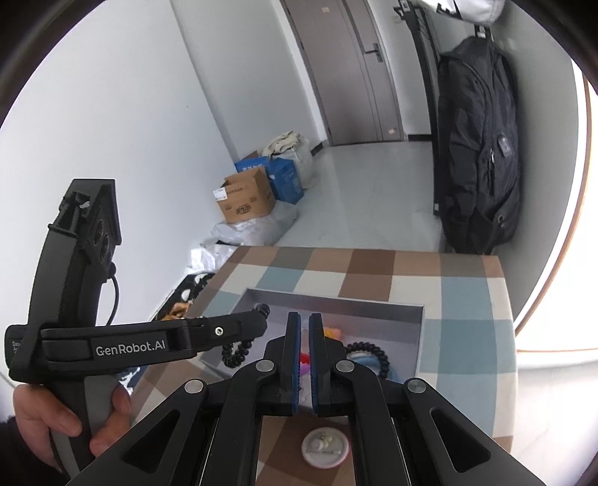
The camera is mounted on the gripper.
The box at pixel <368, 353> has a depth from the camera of 0.194 m.
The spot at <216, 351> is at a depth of 0.193 m.
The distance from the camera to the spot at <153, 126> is 0.781 m.
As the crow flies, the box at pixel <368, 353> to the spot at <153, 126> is 1.214 m.
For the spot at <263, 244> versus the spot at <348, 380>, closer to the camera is the spot at <348, 380>.
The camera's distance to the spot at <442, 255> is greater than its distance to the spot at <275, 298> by 0.037 m.
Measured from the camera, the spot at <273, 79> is 1.502 m away.
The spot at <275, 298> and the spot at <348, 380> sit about 0.170 m from each other.
